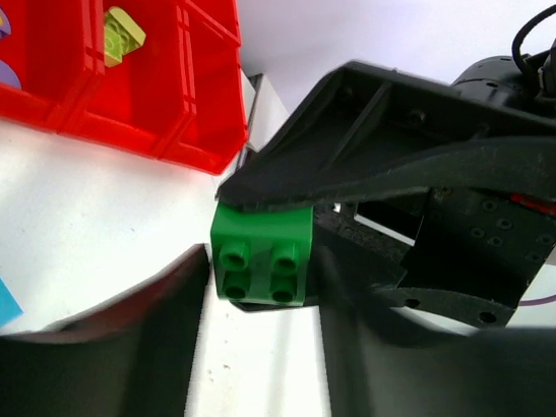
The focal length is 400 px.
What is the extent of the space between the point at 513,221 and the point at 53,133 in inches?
14.79

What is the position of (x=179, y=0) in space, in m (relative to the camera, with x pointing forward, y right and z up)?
(0.439, -0.110, 0.233)

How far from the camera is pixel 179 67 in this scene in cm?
43.0

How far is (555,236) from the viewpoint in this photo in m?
0.144

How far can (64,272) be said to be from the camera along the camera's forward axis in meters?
0.355

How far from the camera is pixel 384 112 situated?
0.483 ft

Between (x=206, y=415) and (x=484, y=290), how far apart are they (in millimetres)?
422

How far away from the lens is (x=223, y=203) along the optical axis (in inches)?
5.04

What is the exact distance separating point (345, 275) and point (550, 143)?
72 mm

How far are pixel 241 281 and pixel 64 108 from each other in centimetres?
28.0

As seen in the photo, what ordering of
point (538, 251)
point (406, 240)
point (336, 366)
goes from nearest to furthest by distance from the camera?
point (336, 366), point (538, 251), point (406, 240)

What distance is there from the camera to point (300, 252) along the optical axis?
125 millimetres

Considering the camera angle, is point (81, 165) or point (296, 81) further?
point (296, 81)

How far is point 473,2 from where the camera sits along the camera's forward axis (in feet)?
2.011

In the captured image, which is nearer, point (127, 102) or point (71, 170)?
point (71, 170)

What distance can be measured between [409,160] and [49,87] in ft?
1.056

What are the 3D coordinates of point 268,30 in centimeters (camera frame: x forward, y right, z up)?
(68.8, -1.6, 31.1)

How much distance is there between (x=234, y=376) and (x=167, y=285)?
0.494m

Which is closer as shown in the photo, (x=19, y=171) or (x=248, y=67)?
(x=19, y=171)

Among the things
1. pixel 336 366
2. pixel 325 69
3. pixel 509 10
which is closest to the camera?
pixel 336 366

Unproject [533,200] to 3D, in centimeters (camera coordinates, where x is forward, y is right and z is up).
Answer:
(14.4, 9.3, 0.3)

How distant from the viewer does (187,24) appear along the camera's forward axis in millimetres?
452

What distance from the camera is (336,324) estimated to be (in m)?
0.098
